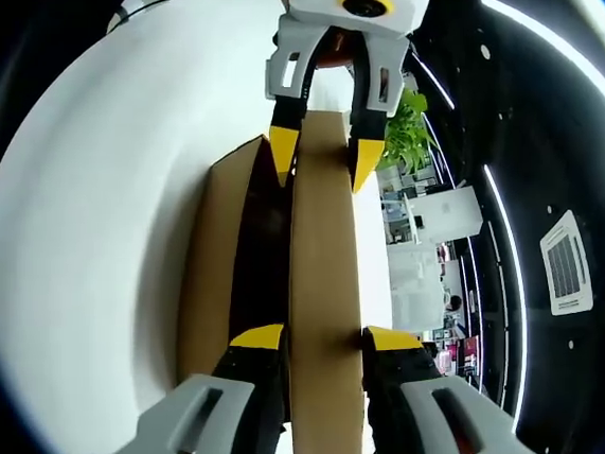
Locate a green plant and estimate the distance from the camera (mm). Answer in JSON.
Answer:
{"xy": [407, 127], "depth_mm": 580}

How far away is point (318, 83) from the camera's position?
27.37 inches

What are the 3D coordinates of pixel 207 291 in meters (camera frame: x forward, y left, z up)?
(0.175, 0.082, -0.055)

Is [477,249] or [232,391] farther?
[477,249]

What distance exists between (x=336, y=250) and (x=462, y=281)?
554.7 centimetres

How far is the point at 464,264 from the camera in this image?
4153 mm

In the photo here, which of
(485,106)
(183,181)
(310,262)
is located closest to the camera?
(310,262)

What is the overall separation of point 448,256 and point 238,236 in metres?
5.494

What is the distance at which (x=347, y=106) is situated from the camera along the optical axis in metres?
0.984

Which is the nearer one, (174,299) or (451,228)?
(174,299)

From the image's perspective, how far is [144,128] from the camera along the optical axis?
0.611 ft

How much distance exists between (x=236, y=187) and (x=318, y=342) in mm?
156

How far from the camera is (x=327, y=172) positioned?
16.1 centimetres

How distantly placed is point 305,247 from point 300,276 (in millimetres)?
18

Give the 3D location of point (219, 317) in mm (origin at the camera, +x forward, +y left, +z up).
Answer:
(153, 63, -69)

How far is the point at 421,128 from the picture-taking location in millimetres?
584

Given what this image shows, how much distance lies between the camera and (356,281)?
0.131 metres

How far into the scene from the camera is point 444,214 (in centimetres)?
419.1
